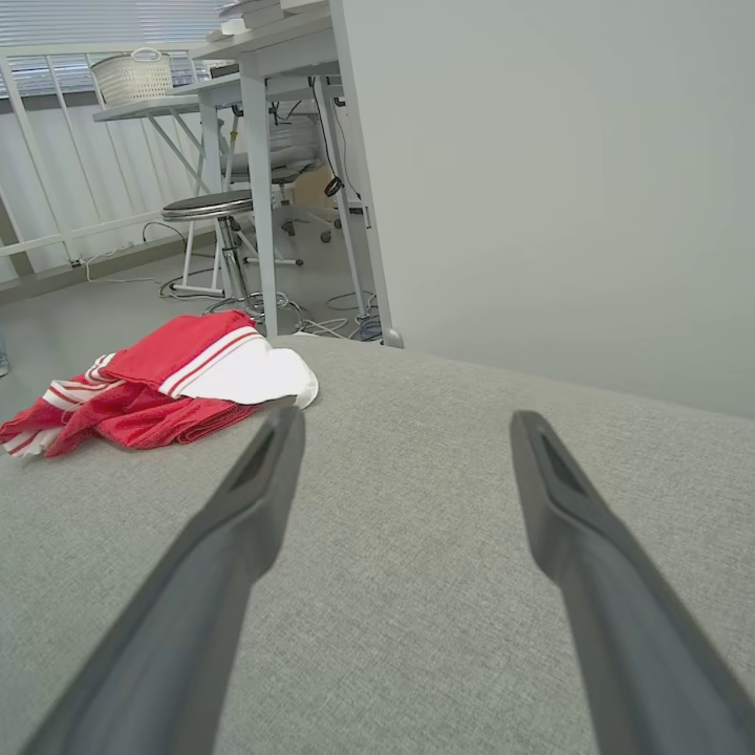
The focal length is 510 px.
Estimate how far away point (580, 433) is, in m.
0.361
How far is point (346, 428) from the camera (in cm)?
40.3
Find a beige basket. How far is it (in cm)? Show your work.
Position in the image: (131, 74)
Edges: (95, 81), (171, 69)
Apparent size = sqrt((171 - 95)**2 + (81 - 69)**2) = 77 px
Real size ~ 28.3 cm
Distance from the camera = focal length * real size / apparent size = 510 * 28.3 / 77 = 187.4 cm
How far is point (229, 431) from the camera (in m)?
0.430
